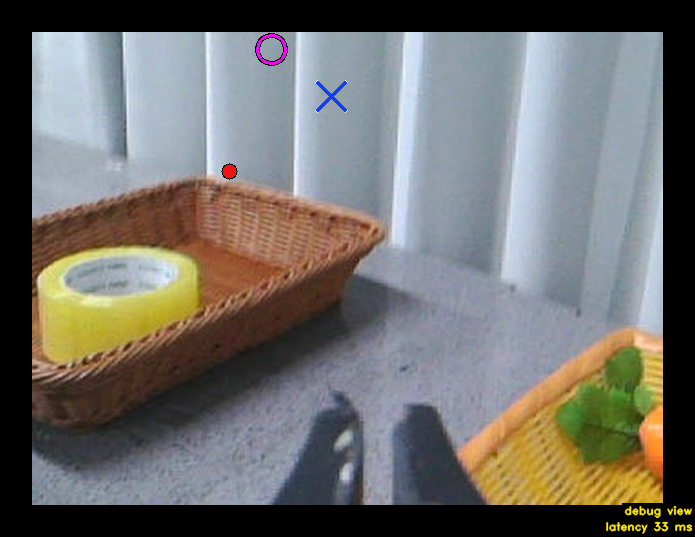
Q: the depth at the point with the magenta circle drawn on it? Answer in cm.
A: 96.6
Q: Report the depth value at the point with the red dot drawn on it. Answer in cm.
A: 102.8
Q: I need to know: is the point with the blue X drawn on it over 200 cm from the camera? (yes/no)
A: No
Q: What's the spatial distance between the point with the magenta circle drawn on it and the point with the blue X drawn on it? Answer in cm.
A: 10.2
